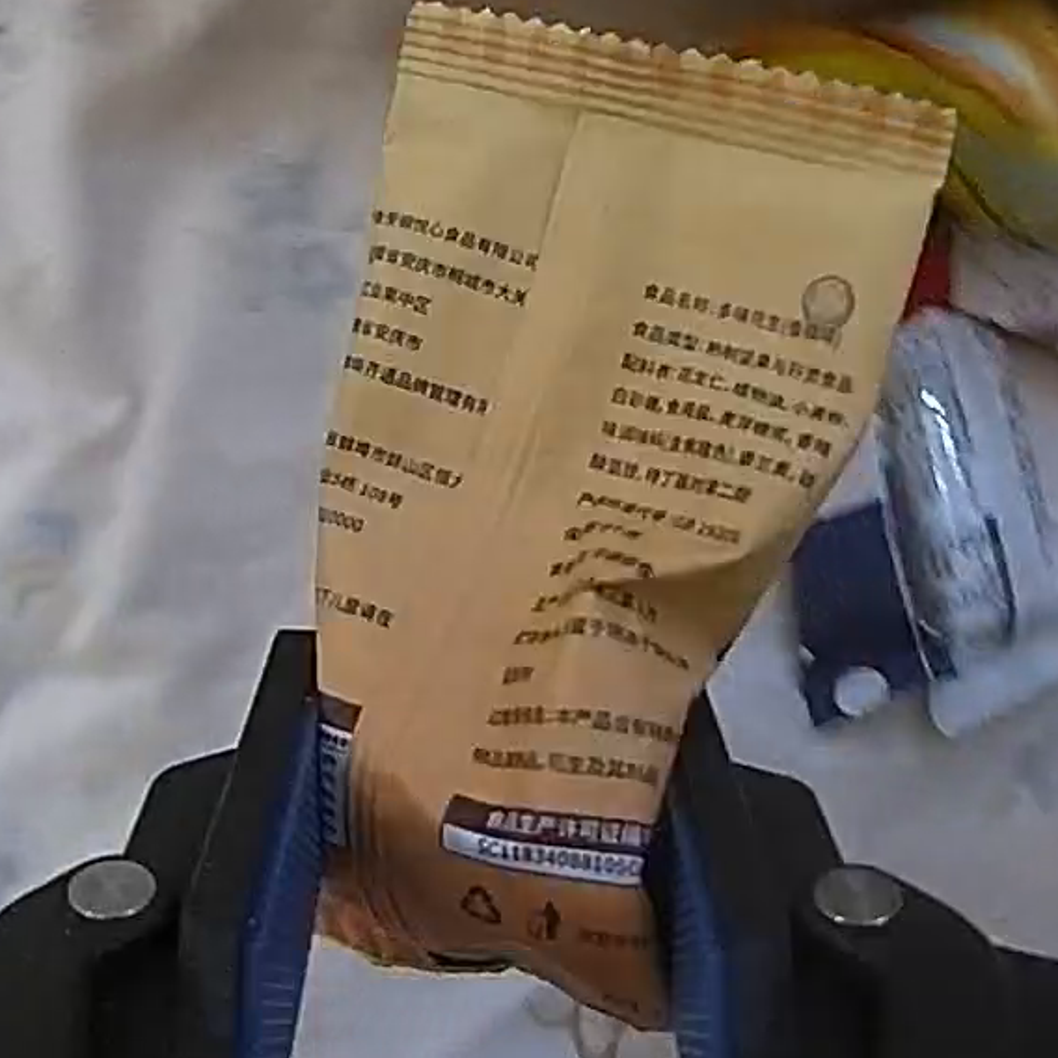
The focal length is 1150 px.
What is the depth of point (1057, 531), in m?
0.220
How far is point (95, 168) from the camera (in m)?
0.193
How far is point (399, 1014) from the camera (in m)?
0.172
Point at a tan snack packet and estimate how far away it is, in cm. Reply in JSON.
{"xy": [623, 386], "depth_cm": 9.5}
